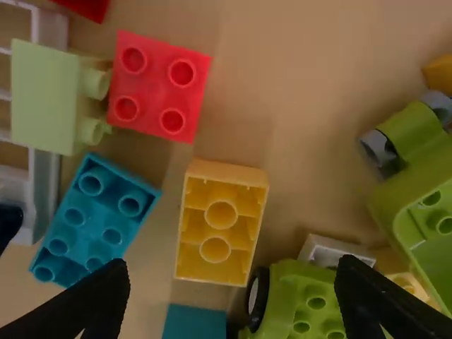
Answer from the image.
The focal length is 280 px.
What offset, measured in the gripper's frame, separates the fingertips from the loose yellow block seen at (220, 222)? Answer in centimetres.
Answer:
left by 0.5, up by 0.5, forward by 2.2
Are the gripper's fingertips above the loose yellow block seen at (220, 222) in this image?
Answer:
no
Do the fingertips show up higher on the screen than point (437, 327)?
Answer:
yes
